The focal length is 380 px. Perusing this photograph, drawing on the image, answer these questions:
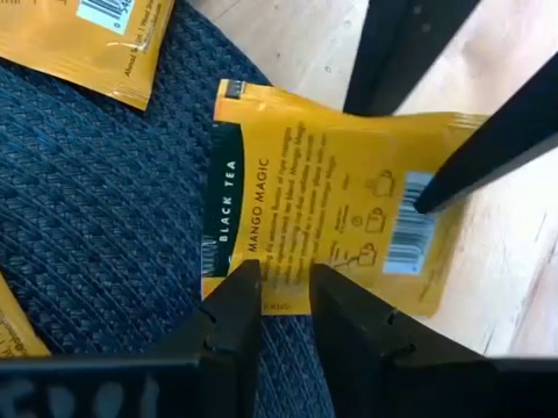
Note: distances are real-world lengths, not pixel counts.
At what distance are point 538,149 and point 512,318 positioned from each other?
10.9cm

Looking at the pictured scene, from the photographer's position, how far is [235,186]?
0.10 metres

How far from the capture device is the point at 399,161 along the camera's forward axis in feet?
0.35

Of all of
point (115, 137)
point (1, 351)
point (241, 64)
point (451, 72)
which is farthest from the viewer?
point (451, 72)

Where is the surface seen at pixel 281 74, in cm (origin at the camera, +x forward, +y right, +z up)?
(12.7, 0.1, 4.5)

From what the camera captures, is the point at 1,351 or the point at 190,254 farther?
the point at 190,254

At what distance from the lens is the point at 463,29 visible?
18.5cm

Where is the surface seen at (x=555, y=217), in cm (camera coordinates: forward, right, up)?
(19.1, 13.4, -0.4)

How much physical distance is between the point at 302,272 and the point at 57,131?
0.07m

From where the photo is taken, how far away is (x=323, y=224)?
10.5cm

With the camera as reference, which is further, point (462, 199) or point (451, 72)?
point (451, 72)

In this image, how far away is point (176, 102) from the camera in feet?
0.35

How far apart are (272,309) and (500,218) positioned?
0.12 m

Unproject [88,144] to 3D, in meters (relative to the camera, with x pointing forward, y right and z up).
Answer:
(0.092, -0.048, 0.016)

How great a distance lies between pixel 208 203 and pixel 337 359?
1.93 inches

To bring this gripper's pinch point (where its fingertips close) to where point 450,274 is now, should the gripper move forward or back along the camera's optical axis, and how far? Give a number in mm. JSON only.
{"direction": "forward", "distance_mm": 39}

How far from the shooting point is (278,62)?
0.13 m

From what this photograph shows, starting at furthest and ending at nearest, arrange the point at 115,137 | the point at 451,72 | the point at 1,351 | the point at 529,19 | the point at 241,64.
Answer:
1. the point at 529,19
2. the point at 451,72
3. the point at 241,64
4. the point at 115,137
5. the point at 1,351

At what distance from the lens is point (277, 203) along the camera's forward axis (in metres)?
0.10

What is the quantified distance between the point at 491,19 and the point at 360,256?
16.4 centimetres

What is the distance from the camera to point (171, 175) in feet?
0.33

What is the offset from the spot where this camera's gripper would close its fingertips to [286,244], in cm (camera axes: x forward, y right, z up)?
(-0.5, -0.1, 1.0)

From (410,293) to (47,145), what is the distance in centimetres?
10.9

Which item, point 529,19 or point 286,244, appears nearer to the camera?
point 286,244

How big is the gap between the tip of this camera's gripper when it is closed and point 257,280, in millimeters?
20

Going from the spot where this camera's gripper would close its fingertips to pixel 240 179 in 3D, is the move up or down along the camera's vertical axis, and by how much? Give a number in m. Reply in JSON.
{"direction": "up", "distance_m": 0.028}

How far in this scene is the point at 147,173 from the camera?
98mm
